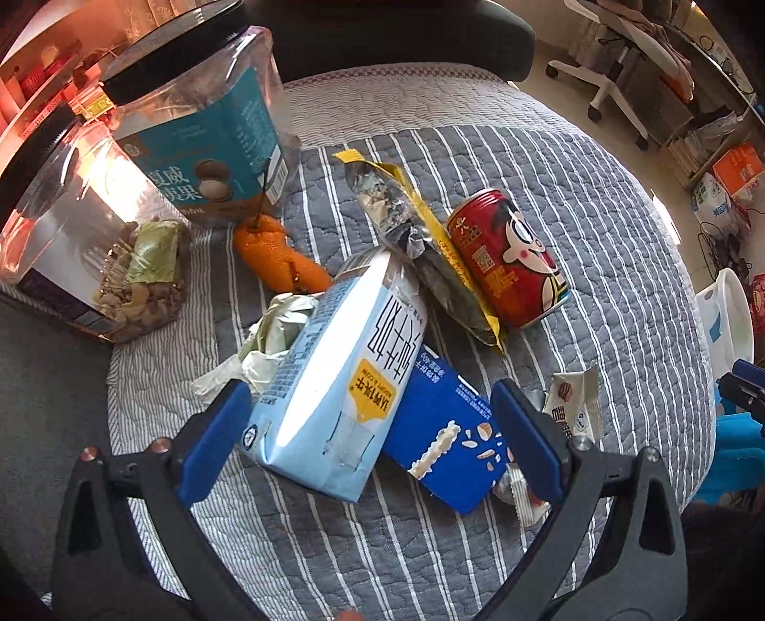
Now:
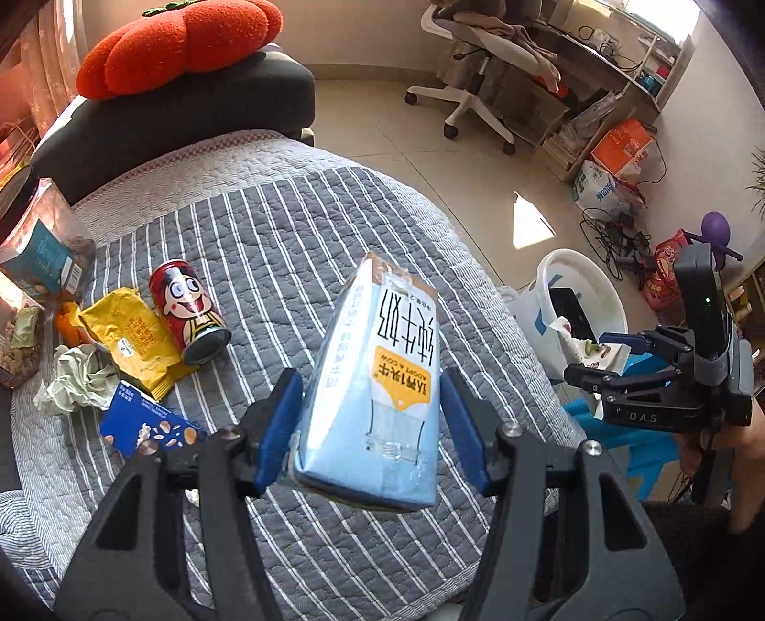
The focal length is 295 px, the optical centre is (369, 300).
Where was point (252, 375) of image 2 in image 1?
[565, 349]
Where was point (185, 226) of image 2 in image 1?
[455, 149]
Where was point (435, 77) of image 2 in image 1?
[568, 54]
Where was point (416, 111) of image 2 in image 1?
[557, 86]
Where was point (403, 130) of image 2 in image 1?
[552, 103]
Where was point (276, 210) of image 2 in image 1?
[551, 163]
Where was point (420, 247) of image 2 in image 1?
[657, 239]
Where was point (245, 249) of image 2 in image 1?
[533, 197]
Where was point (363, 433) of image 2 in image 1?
moved
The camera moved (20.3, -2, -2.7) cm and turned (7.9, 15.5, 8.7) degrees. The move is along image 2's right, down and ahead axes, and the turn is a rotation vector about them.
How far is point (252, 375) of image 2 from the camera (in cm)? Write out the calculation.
In image 1: (565, 349)
Lens distortion: too large to triangulate
Depth ≈ 23.9 cm
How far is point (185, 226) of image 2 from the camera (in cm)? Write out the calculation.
In image 1: (455, 149)
Lens distortion: too large to triangulate
Depth ≈ 28.2 cm
